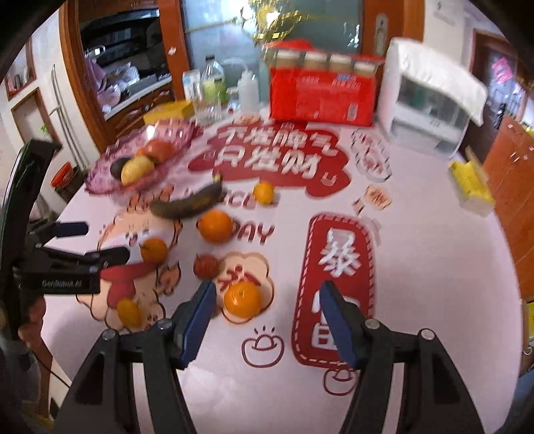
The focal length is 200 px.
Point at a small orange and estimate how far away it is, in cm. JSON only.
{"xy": [242, 297], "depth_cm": 19.5}
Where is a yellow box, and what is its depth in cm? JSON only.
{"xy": [182, 109], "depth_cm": 52.3}
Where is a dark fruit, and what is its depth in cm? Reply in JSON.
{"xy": [115, 169], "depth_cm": 32.9}
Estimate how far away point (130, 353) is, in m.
0.06
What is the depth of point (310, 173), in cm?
35.6
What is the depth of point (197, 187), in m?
0.35
